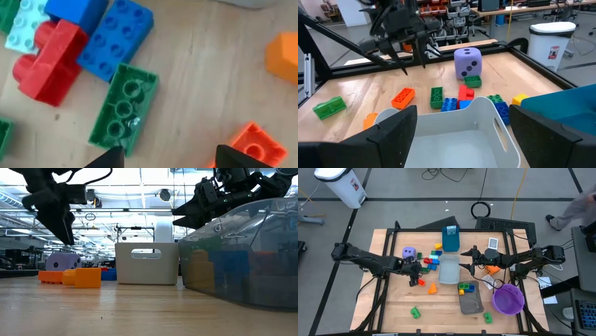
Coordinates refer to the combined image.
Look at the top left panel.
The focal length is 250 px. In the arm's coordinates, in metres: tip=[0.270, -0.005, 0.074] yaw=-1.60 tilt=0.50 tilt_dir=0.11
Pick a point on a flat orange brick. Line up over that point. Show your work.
Flat orange brick: at (267, 148)
Going straight down, the gripper lands at: (167, 150)
Error right in the image ≈ 0.067 m
Error up in the image ≈ 0.001 m
Image right, in the arm's axes = (cos(yaw), sin(yaw)) = (cos(-1.60), sin(-1.60)) = (-0.029, -1.000)
Image up, in the arm's axes = (-sin(yaw), cos(yaw)) = (1.000, -0.029)
Move = error right * image right + error up * image up = 0.067 * (-0.029, -1.000) + 0.001 * (1.000, -0.029) = (-0.001, -0.067) m
Target = tip + move = (0.270, -0.005) + (-0.001, -0.067) = (0.269, -0.072) m
Distance to move = sqrt((-0.001)^2 + (-0.067)^2) = 0.067 m
Lined up before moving (within 0.02 m)? 0.067 >= 0.02, so no
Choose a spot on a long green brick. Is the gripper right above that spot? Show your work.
Long green brick: at (125, 108)
Going straight down, the gripper lands at: (167, 150)
Error right in the image ≈ -0.030 m
Error up in the image ≈ 0.030 m
Image right, in the arm's axes = (cos(yaw), sin(yaw)) = (cos(-1.60), sin(-1.60)) = (-0.029, -1.000)
Image up, in the arm's axes = (-sin(yaw), cos(yaw)) = (1.000, -0.029)
Move = error right * image right + error up * image up = -0.030 * (-0.029, -1.000) + 0.030 * (1.000, -0.029) = (0.031, 0.029) m
Target = tip + move = (0.270, -0.005) + (0.031, 0.029) = (0.301, 0.024) m
Distance to move = sqrt(0.031^2 + 0.029^2) = 0.042 m
Lined up (within 0.02 m)? 0.042 >= 0.02, so no
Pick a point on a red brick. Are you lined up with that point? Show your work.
Red brick: at (52, 60)
Going straight down, the gripper lands at: (167, 150)
Error right in the image ≈ -0.081 m
Error up in the image ≈ 0.064 m
Image right, in the arm's axes = (cos(yaw), sin(yaw)) = (cos(-1.60), sin(-1.60)) = (-0.029, -1.000)
Image up, in the arm's axes = (-sin(yaw), cos(yaw)) = (1.000, -0.029)
Move = error right * image right + error up * image up = -0.081 * (-0.029, -1.000) + 0.064 * (1.000, -0.029) = (0.066, 0.079) m
Target = tip + move = (0.270, -0.005) + (0.066, 0.079) = (0.336, 0.074) m
Distance to move = sqrt(0.066^2 + 0.079^2) = 0.103 m
Lined up (within 0.02 m)? 0.103 >= 0.02, so no
